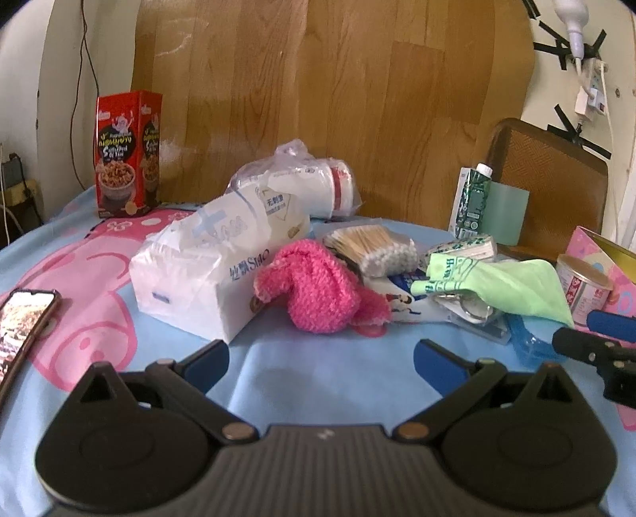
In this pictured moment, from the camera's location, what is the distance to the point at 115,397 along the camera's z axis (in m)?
0.061

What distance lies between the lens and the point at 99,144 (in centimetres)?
29.4

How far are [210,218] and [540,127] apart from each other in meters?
0.581

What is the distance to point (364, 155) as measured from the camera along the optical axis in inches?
18.15

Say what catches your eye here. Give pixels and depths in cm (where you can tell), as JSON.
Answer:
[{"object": "green cloth", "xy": [505, 284], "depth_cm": 17.0}, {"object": "red snack box", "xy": [127, 155], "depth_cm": 31.4}, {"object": "white tissue pack", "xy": [207, 274], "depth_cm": 15.3}, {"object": "fluffy pink knitted cloth", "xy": [322, 292], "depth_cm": 17.6}, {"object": "phone", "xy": [24, 322]}]

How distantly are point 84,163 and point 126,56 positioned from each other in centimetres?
24.3

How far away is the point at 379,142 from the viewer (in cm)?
44.8

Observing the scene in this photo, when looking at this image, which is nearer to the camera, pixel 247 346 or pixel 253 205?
pixel 247 346

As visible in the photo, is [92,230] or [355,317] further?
[92,230]

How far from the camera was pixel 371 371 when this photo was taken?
0.172 meters

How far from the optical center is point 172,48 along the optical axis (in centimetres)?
36.4

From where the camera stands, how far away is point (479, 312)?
0.186m

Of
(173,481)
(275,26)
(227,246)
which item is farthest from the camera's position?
(275,26)

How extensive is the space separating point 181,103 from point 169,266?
435 mm

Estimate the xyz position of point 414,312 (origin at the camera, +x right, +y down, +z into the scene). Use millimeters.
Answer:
(65, 29, 206)

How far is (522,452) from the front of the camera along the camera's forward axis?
0.142 ft

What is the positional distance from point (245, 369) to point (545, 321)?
21.4 cm

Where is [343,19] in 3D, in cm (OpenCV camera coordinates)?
(2.9, -40.4, 34.3)
